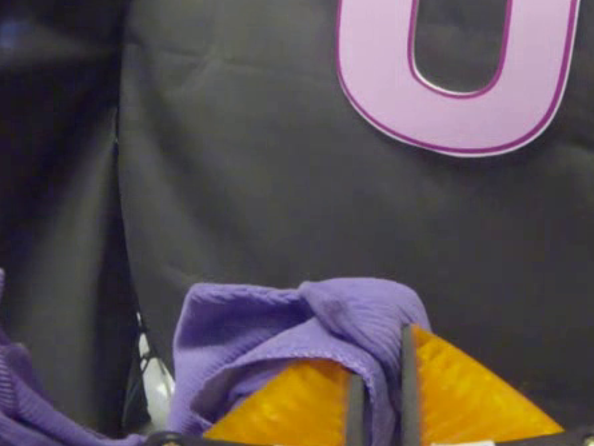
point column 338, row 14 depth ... 41.1 cm
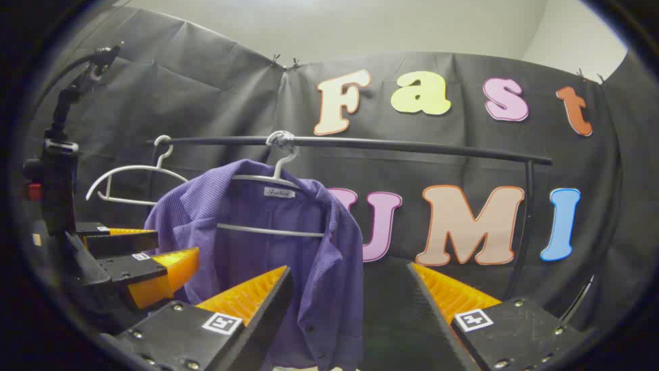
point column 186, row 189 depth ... 27.4 cm
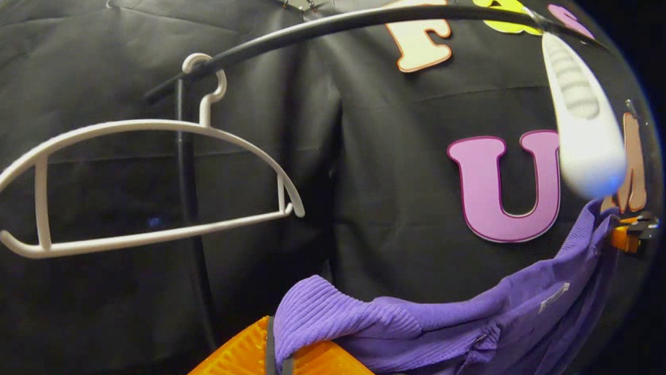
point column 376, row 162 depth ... 66.7 cm
